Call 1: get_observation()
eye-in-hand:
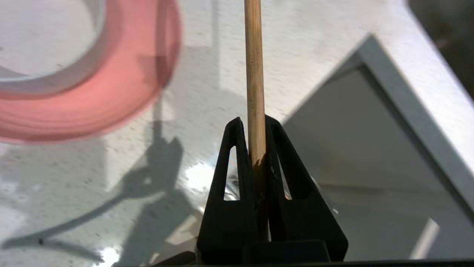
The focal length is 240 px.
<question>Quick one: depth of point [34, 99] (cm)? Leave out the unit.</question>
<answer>20.3</answer>
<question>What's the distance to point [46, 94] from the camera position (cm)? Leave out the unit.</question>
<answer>20.6</answer>
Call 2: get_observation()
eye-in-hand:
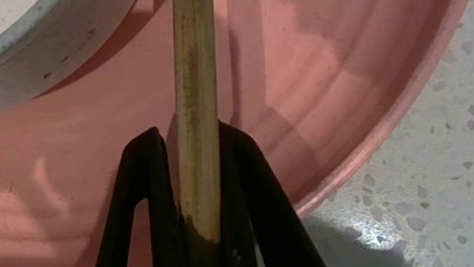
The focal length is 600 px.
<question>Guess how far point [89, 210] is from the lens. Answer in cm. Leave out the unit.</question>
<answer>13.9</answer>
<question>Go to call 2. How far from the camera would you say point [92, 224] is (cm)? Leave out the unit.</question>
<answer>13.8</answer>
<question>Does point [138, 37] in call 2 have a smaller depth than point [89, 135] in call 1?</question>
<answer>yes</answer>
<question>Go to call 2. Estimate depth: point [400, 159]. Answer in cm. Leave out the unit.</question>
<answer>14.3</answer>
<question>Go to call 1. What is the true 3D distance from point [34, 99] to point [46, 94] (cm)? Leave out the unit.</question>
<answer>0.9</answer>
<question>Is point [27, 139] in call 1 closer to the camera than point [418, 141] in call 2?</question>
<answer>no</answer>
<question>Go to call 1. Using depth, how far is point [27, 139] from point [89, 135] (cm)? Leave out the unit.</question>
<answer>4.3</answer>
